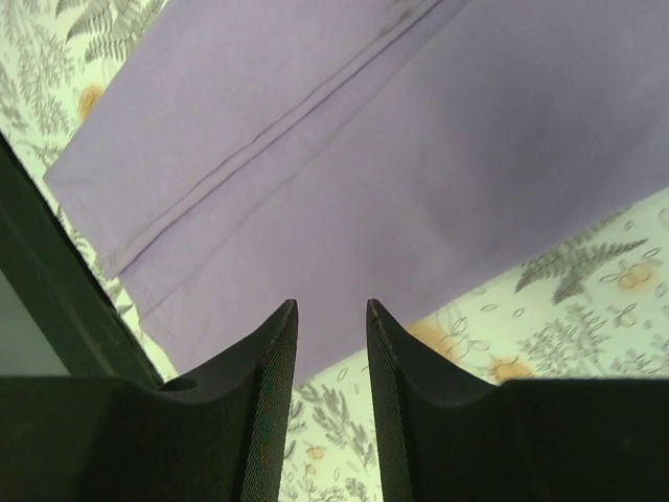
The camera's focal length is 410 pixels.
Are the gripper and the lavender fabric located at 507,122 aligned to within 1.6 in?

No.

